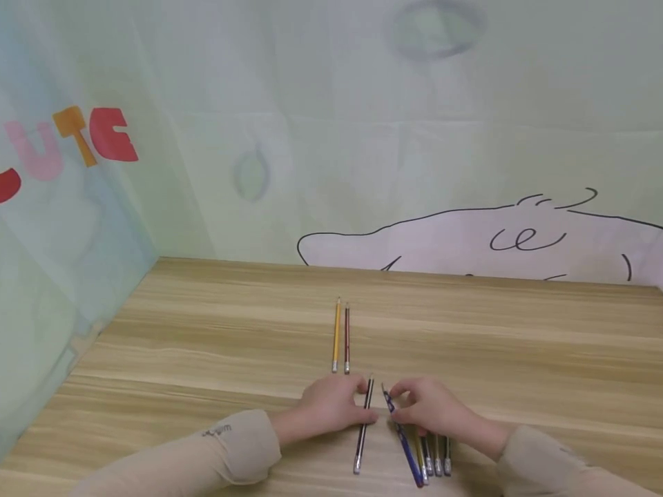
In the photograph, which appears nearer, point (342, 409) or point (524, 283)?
point (342, 409)

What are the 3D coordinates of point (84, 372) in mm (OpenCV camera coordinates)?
(-382, 213, 497)

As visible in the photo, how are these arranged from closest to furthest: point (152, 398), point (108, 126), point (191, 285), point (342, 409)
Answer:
1. point (342, 409)
2. point (152, 398)
3. point (108, 126)
4. point (191, 285)

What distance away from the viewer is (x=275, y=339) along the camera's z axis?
0.555 m

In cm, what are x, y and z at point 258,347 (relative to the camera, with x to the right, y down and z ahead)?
(-11.8, 17.9, 53.9)

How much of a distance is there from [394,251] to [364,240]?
0.067 meters

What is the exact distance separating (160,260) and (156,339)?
0.224m

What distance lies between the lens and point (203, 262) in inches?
27.71

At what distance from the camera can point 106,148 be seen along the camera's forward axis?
54.1 cm

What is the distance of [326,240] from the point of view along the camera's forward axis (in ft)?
2.169

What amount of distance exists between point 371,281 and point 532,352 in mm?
289

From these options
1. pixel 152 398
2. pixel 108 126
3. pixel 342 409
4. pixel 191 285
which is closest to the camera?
pixel 342 409

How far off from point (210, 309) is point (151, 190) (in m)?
0.269

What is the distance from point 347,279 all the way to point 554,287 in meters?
0.388

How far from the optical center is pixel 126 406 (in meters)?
0.453

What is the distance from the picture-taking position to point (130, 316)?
58.3 centimetres

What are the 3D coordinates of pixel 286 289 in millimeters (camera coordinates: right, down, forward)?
(-88, 88, 653)

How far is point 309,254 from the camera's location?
69.0cm

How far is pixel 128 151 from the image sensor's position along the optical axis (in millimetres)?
551

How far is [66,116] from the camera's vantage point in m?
0.460

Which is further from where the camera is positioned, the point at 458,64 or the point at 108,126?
the point at 108,126

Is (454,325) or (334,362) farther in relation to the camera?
(454,325)

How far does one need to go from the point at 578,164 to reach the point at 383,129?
286mm
